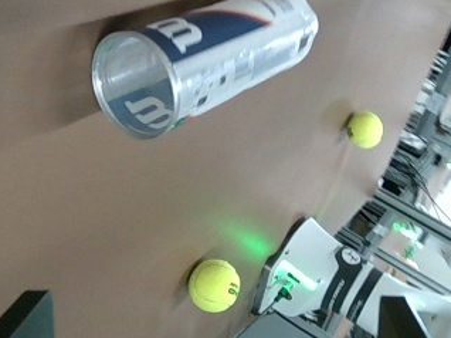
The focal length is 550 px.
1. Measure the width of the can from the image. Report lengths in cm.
6.9 centimetres
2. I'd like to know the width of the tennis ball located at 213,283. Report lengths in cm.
6.4 centimetres
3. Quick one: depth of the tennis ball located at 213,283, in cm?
70.2 centimetres
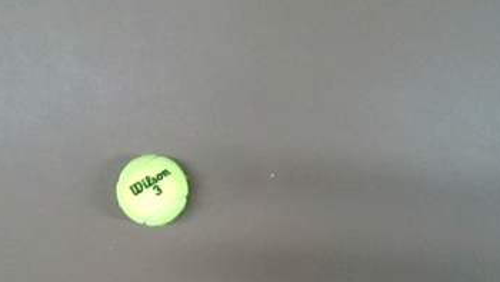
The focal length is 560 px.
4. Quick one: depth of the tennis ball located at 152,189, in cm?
51.3 centimetres
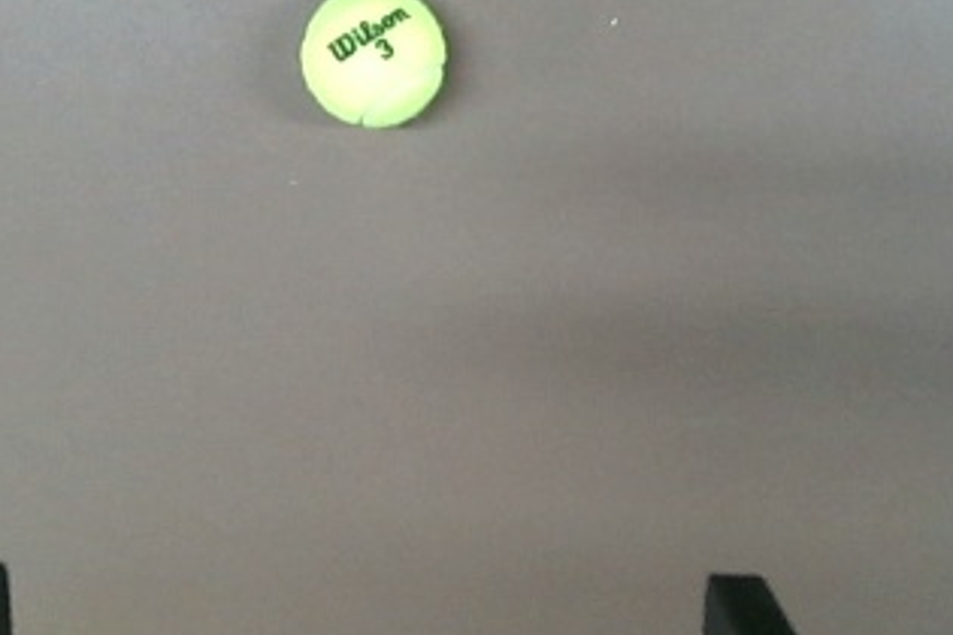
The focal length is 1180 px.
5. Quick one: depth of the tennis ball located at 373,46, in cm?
53.9 centimetres
